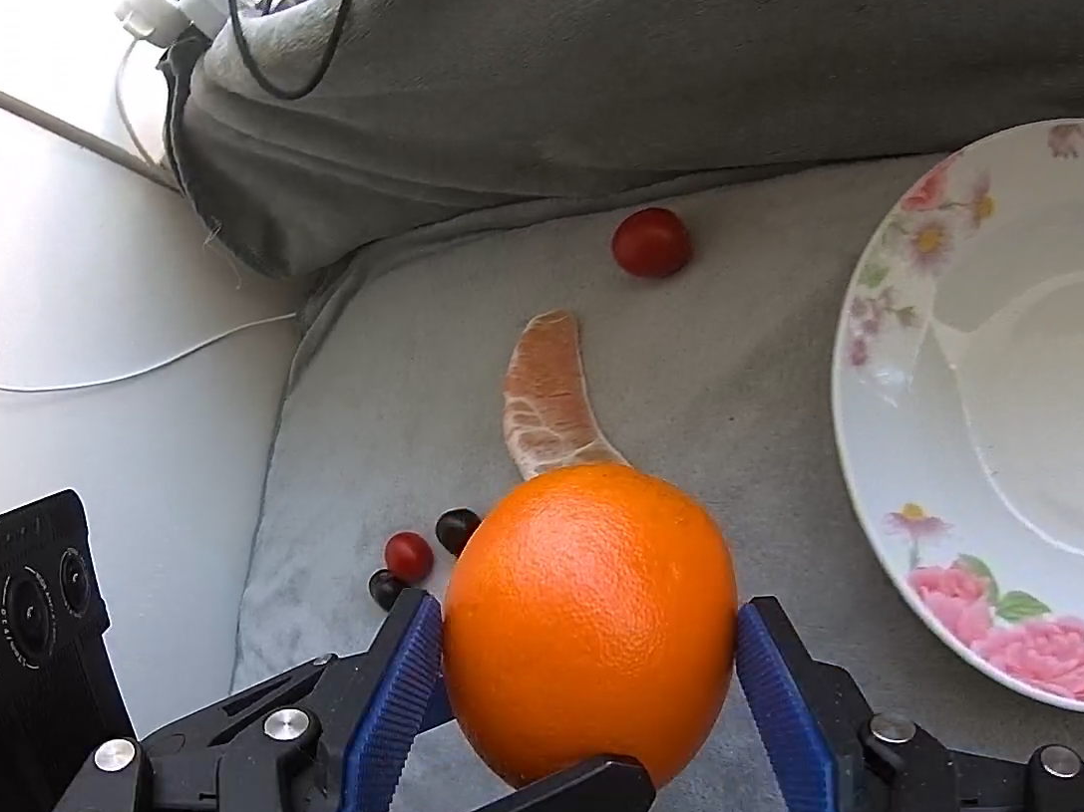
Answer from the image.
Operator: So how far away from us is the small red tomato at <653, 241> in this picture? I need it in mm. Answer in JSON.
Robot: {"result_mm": 244}
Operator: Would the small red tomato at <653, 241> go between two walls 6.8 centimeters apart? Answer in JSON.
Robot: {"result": true}
